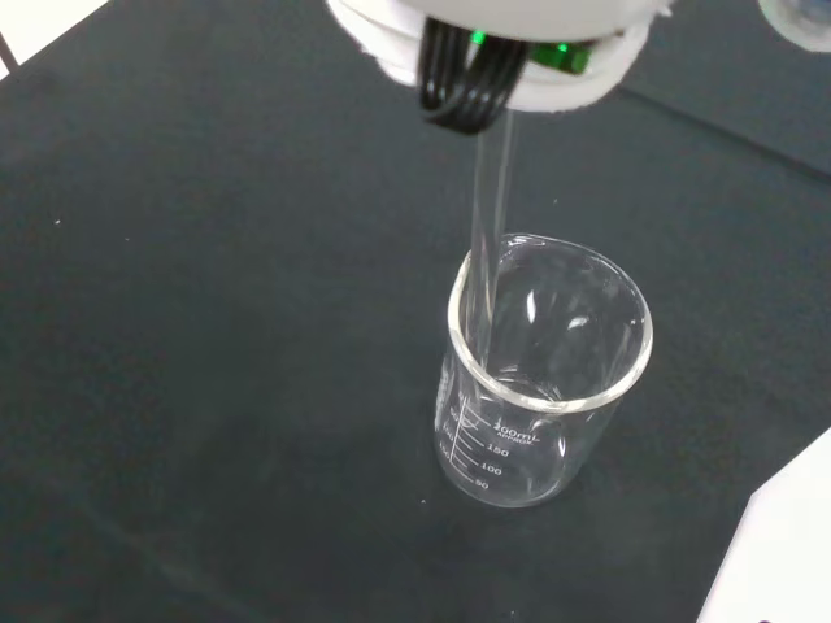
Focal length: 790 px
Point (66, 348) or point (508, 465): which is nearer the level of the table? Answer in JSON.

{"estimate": "point (66, 348)"}

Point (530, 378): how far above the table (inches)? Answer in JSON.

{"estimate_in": 0.8}

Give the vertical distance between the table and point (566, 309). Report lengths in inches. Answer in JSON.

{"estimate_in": 2.7}

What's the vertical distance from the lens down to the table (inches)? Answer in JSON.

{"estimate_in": 12.3}

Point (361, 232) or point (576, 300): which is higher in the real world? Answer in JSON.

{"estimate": "point (576, 300)"}

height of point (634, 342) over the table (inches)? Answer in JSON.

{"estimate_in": 3.7}

